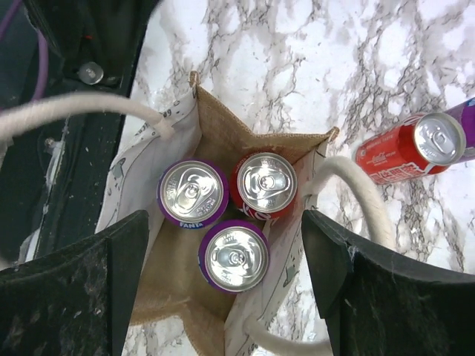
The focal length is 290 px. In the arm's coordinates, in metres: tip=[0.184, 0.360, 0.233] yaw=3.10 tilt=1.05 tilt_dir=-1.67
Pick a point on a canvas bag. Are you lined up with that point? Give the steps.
Canvas bag: pixel (168, 259)
Going straight down, the gripper lands at: (216, 221)
Gap right in the image ≈ -0.051 m
Gap up in the image ≈ -0.042 m
Image right, in the arm's axes = (cos(yaw), sin(yaw)) = (cos(3.10), sin(3.10)) = (-0.999, 0.042)
Image up, in the arm's axes = (-sin(yaw), cos(yaw)) = (-0.042, -0.999)
Move = gap right · image right + gap up · image up = -0.051 · (-0.999, 0.042) + (-0.042) · (-0.042, -0.999) = (0.053, 0.040) m
Goal = tip + move = (0.184, 0.360) + (0.053, 0.040) = (0.237, 0.400) m
Distance to move = √(0.053² + 0.040²) = 0.066 m
Lined up (within 0.02 m)? 0.066 ≥ 0.02, so no
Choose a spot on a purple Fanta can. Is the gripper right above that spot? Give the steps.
Purple Fanta can: pixel (462, 113)
Going straight down, the gripper lands at: (216, 221)
Gap right in the image ≈ 0.260 m
Gap up in the image ≈ 0.110 m
Image right, in the arm's axes = (cos(yaw), sin(yaw)) = (cos(3.10), sin(3.10)) = (-0.999, 0.042)
Image up, in the arm's axes = (-sin(yaw), cos(yaw)) = (-0.042, -0.999)
Move = gap right · image right + gap up · image up = 0.260 · (-0.999, 0.042) + 0.110 · (-0.042, -0.999) = (-0.264, -0.099) m
Goal = tip + move = (0.184, 0.360) + (-0.264, -0.099) = (-0.080, 0.261) m
Distance to move = √((-0.264)² + (-0.099)²) = 0.282 m
Lined up (within 0.02 m)? 0.282 ≥ 0.02, so no
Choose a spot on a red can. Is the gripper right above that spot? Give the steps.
Red can: pixel (421, 146)
Going straight down, the gripper lands at: (216, 221)
Gap right in the image ≈ 0.196 m
Gap up in the image ≈ 0.069 m
Image right, in the arm's axes = (cos(yaw), sin(yaw)) = (cos(3.10), sin(3.10)) = (-0.999, 0.042)
Image up, in the arm's axes = (-sin(yaw), cos(yaw)) = (-0.042, -0.999)
Move = gap right · image right + gap up · image up = 0.196 · (-0.999, 0.042) + 0.069 · (-0.042, -0.999) = (-0.199, -0.061) m
Goal = tip + move = (0.184, 0.360) + (-0.199, -0.061) = (-0.015, 0.299) m
Distance to move = √((-0.199)² + (-0.061)²) = 0.208 m
Lined up (within 0.02 m)? 0.208 ≥ 0.02, so no
